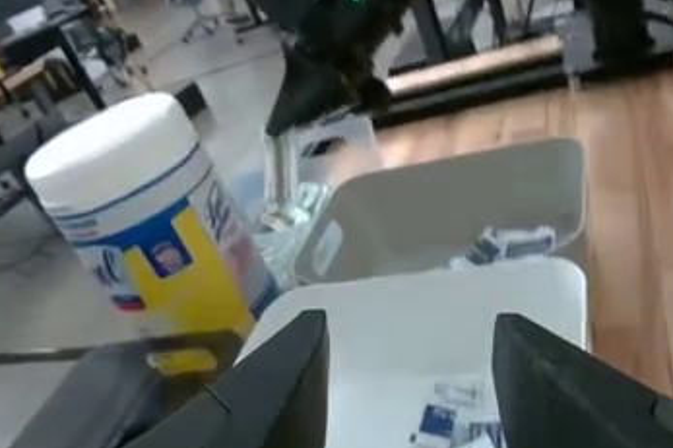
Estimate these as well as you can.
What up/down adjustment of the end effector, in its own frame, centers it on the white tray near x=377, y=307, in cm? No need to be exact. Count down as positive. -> 11
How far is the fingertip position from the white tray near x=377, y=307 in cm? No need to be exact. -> 28
